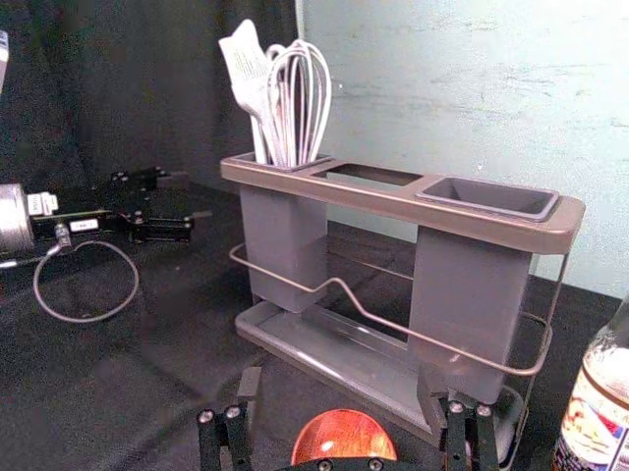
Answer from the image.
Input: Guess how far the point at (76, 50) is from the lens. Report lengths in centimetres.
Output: 66.6 cm
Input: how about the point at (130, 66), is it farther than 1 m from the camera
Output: no
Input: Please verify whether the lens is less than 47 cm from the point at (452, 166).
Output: no
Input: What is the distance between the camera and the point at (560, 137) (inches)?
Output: 25.1 in
